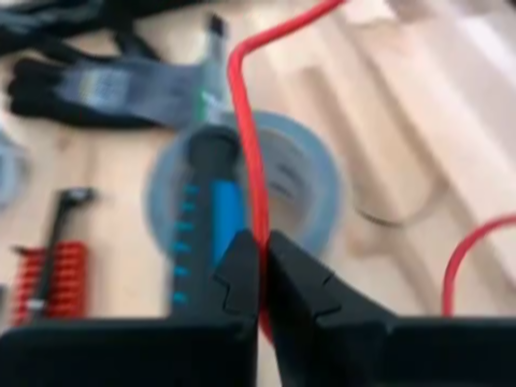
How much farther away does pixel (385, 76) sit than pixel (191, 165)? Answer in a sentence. The extra depth of pixel (385, 76) over pixel (191, 165) is 0.140 metres.
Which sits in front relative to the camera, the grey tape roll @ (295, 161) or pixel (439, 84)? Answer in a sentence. Of the two, the grey tape roll @ (295, 161) and pixel (439, 84), the one nearest the camera is the grey tape roll @ (295, 161).
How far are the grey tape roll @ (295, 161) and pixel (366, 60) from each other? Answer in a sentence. The actual distance between the grey tape roll @ (295, 161) and pixel (366, 60) is close to 0.177 metres.
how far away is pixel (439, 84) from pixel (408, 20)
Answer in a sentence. Taking depth into account, pixel (408, 20) and pixel (439, 84) are 0.085 metres apart.
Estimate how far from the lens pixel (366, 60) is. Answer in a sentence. The range from the camera to pixel (366, 60) is 0.324 metres.
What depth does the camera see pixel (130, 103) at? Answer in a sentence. From the lens, pixel (130, 103) is about 0.301 metres away.
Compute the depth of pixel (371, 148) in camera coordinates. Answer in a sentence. From where the picture was taken, pixel (371, 148) is about 0.278 metres away.
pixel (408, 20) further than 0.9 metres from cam No.
